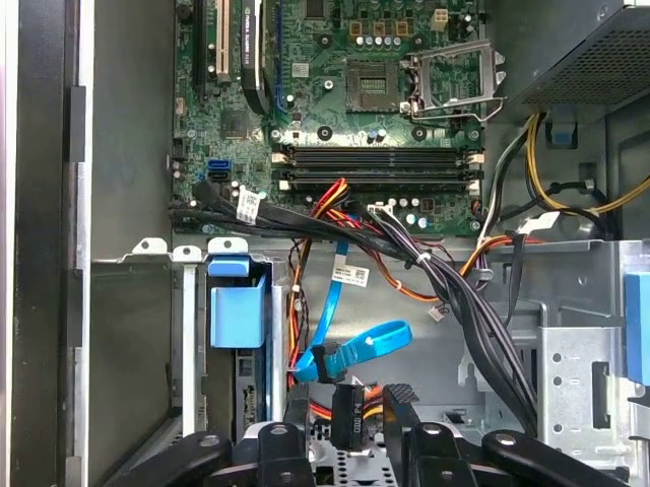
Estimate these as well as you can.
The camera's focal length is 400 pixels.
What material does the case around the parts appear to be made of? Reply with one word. Metal
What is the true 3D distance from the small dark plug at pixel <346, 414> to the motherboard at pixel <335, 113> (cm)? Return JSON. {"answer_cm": 24}
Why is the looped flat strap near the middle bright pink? The looped flat strap isn't pink; it's bright blue.
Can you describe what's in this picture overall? The photo looks down into an open computer case with a green circuit board at the top and bundles of black, orange, yellow and red cables running across the middle. A bright blue cable or strap loops near the center, and there are blue plastic parts on the left and right. The black gripper reaches in from the bottom edge and has a dark piece between its fingers.
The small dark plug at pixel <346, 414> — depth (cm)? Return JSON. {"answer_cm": 16}
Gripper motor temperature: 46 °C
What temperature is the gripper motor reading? 46 °C
